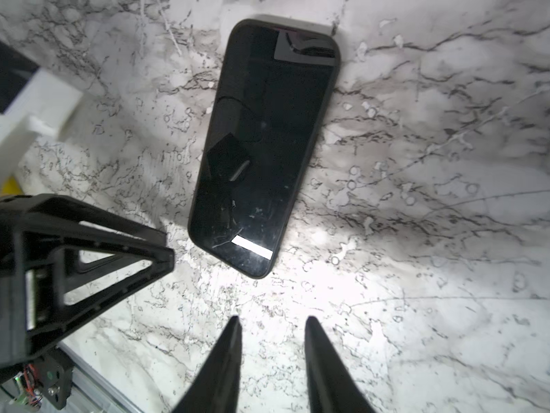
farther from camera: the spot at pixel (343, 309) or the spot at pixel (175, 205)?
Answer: The spot at pixel (175, 205)
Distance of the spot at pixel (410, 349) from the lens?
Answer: 14.4 cm
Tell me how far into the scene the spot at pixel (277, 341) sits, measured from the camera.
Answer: 17.7 cm
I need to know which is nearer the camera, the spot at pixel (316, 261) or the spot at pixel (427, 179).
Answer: The spot at pixel (427, 179)
